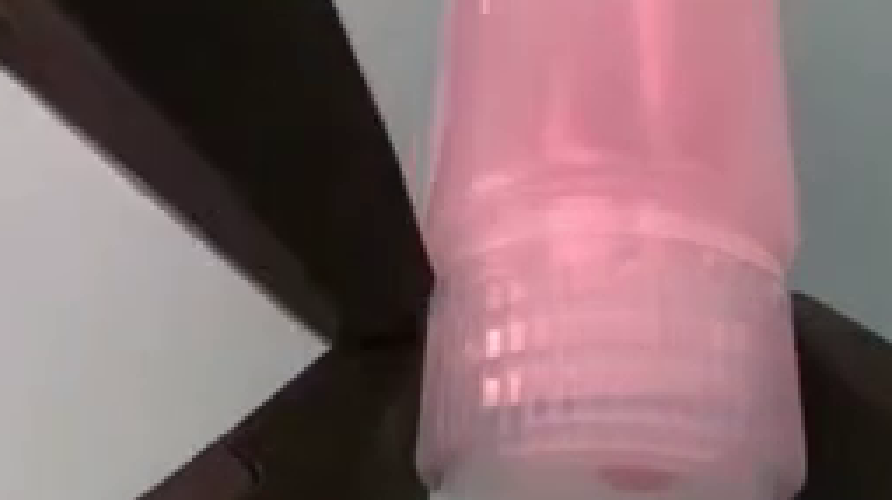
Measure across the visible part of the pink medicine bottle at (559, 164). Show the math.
True size: about 3.3 cm
Edge pixels: (430, 161), (793, 172)
Size in the image = sqrt((793 - 430)^2 + (172 - 161)^2) = 363 px
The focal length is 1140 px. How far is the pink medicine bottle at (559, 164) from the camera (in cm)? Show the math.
Distance from the camera = focal length * true size / size in the image = 1140 * 3.3 / 363 = 10.4 cm
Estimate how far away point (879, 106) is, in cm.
15.7
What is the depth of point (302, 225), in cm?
9.7
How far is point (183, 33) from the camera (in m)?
0.105
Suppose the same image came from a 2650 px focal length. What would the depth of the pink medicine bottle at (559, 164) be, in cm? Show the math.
Distance from the camera = focal length * true size / size in the image = 2650 * 3.3 / 363 = 24.1 cm
